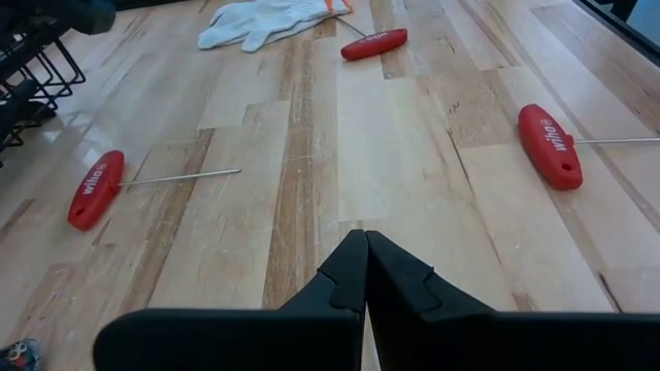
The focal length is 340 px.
(1) Which is the more distant of the point at (x=542, y=220) and the point at (x=21, y=76)?
Solution: the point at (x=21, y=76)
(2) Give me the range from the camera to the point at (x=70, y=247).
Solution: 23.4 cm
(3) the point at (x=293, y=138) vs the point at (x=117, y=283), which is further away
Solution: the point at (x=293, y=138)
(4) Is it the case that the point at (x=570, y=59) is closer to the camera than the point at (x=568, y=308)?
Solution: no
(5) Please estimate how far the point at (x=542, y=220) lies from the point at (x=293, y=138).
Solution: 18.9 cm
(6) How far is the point at (x=21, y=76) to the point at (x=117, y=283)?
Solution: 43.1 cm
(7) How far would I have to move to get from the point at (x=570, y=59) to the point at (x=568, y=308) in a straight line?
Solution: 24.7 cm
